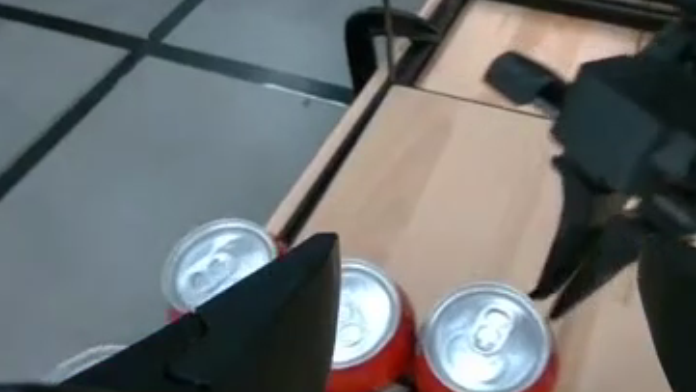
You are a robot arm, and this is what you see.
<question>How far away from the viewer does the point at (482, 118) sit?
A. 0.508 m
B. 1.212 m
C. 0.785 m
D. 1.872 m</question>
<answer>A</answer>
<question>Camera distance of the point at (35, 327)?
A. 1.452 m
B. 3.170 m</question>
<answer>A</answer>
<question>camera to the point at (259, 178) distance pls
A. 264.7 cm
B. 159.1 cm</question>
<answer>B</answer>
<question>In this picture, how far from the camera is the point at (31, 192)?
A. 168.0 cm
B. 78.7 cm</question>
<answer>A</answer>
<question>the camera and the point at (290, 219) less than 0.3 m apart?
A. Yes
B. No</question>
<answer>B</answer>
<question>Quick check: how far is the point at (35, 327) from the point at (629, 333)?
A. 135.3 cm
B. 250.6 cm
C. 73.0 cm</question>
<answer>A</answer>
